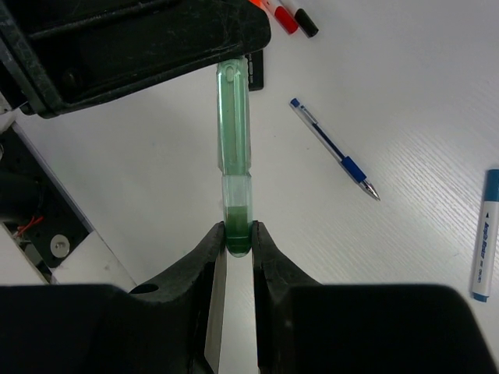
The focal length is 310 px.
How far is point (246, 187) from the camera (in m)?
0.131
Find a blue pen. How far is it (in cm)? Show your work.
Pixel: (351, 167)
Endpoints: (292, 99), (379, 200)
Apparent span = √((379 - 292)² + (200 - 99)²) = 133 px
Real span ≈ 13.8 cm
Depth = focal length × real span / apparent span = 310 × 13.8 / 133 = 32.2 cm
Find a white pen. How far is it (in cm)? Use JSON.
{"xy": [479, 282], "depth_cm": 27.8}
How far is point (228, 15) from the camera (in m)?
0.112
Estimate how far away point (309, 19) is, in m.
0.328
